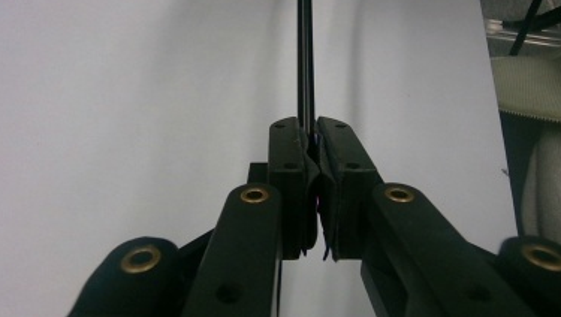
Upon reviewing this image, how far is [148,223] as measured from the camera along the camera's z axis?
14.3cm

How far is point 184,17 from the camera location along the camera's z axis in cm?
21.8

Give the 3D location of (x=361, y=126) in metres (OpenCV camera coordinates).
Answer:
(0.042, -0.017, 0.167)

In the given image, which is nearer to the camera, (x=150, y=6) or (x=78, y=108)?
(x=78, y=108)

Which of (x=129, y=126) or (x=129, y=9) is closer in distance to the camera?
(x=129, y=126)

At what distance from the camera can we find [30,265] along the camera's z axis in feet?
0.446

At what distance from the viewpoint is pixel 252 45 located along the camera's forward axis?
20.1 centimetres

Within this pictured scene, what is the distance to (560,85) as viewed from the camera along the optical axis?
0.246 metres

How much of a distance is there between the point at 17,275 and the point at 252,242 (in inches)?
5.09

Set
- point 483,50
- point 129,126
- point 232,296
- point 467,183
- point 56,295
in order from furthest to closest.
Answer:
point 483,50 → point 129,126 → point 467,183 → point 56,295 → point 232,296

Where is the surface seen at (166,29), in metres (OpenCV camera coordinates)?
(-0.074, -0.084, 0.212)

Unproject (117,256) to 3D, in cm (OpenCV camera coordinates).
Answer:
(-3.1, 1.8, 6.1)

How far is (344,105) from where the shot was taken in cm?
17.5

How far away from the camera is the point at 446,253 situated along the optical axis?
2.29 inches

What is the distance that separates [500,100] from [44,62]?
1.065ft

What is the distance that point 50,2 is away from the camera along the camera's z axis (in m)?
0.230

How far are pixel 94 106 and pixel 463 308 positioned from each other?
0.628 ft

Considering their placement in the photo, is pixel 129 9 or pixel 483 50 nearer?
pixel 483 50

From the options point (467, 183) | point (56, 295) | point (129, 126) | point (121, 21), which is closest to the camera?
point (56, 295)

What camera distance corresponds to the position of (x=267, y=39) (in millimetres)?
204

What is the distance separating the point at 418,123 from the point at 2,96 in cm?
23.1

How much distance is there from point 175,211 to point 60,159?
6.9 centimetres
